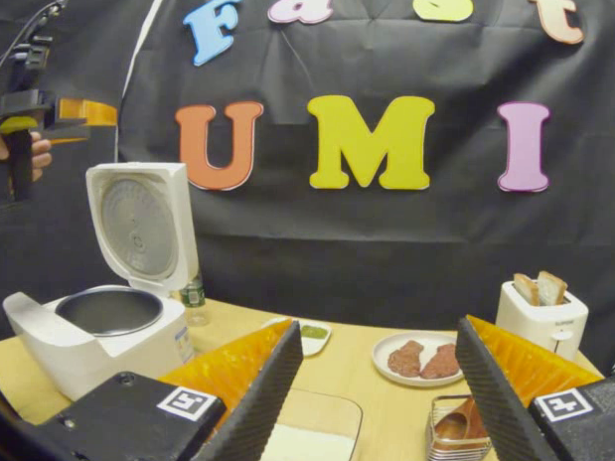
distance camera to the spot at x=354, y=126 - 86.7 cm.
the spot at x=564, y=326 camera depth - 37.3 cm.
the spot at x=526, y=405 depth estimate - 6.4 cm.
the spot at x=595, y=216–the spot at x=411, y=200 distance - 58.7 cm.
which nearer the spot at x=595, y=216 vs the spot at x=151, y=103 - The spot at x=595, y=216.
the spot at x=312, y=130 range from camera - 88.8 cm.
the spot at x=151, y=103–the spot at x=526, y=405 distance - 117.5 cm.
straight-line distance the spot at x=354, y=126 to the spot at x=312, y=130 - 12.2 cm.
